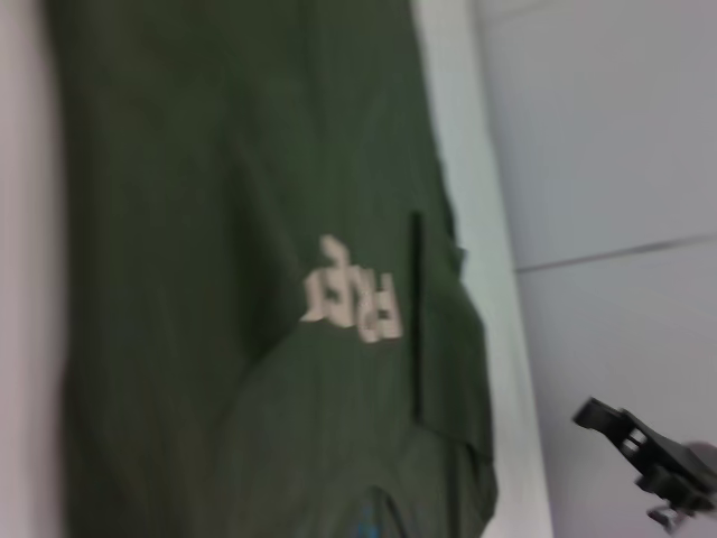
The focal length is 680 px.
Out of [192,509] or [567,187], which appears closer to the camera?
[192,509]

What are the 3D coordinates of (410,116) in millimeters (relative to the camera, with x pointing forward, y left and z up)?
(603, -52, 139)

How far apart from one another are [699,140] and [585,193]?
148 millimetres

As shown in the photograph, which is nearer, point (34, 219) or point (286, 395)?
point (34, 219)

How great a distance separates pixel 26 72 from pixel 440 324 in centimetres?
38.2

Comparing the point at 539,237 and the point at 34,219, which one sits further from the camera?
the point at 539,237

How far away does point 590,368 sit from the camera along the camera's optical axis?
0.893 metres

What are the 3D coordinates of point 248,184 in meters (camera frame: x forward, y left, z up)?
(0.312, 0.047, 0.041)

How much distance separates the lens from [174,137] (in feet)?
0.897

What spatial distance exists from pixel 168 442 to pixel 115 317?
0.159 feet

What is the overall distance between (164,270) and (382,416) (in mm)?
214

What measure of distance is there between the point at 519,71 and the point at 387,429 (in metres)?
0.713

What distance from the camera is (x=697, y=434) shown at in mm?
831

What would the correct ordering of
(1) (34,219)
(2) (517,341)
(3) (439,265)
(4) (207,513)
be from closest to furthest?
(1) (34,219) < (4) (207,513) < (3) (439,265) < (2) (517,341)

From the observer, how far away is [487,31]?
1.012 m

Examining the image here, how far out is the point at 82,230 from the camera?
0.223 m

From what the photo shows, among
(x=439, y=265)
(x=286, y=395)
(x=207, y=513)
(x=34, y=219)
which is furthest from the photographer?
(x=439, y=265)

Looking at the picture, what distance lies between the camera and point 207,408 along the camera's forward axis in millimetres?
263

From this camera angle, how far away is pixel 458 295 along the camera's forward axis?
565mm

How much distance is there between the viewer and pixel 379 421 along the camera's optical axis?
41.6 cm

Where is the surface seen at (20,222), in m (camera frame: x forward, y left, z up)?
(0.205, 0.098, 0.015)

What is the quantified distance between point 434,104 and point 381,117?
0.620 feet

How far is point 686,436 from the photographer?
0.837m
